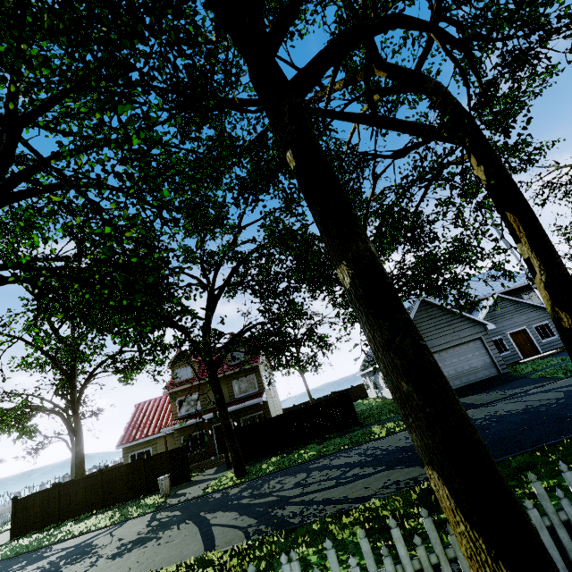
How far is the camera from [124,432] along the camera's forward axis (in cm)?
2495

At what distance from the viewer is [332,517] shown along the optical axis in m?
6.70

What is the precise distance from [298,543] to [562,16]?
466 inches

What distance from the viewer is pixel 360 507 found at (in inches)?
265

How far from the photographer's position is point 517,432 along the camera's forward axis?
852cm

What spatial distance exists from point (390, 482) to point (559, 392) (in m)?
8.85

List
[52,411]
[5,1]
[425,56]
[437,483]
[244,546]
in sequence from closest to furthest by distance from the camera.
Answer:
[437,483] → [244,546] → [5,1] → [425,56] → [52,411]

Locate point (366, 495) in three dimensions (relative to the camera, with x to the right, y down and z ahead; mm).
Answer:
(2112, 5473, 7469)

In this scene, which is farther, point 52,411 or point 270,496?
point 52,411

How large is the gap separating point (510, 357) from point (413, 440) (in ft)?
89.1

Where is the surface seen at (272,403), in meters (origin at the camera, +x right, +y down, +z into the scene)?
(-1.23, 10.40, 25.31)

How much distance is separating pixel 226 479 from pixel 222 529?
7.25 metres

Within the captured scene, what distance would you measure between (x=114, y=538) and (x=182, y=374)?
14.4m

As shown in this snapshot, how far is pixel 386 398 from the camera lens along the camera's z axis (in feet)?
85.3

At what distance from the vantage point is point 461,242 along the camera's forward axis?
578 inches

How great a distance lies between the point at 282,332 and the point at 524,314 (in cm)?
2262

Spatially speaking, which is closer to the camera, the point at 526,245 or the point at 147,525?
the point at 526,245

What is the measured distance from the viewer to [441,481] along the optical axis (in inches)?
73.9

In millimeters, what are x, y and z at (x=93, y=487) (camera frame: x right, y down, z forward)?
(-12196, 12761, 18109)

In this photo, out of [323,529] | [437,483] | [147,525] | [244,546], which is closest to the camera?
[437,483]

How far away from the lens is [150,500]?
15180 millimetres

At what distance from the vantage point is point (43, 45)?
350 centimetres

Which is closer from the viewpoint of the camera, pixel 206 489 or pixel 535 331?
pixel 206 489
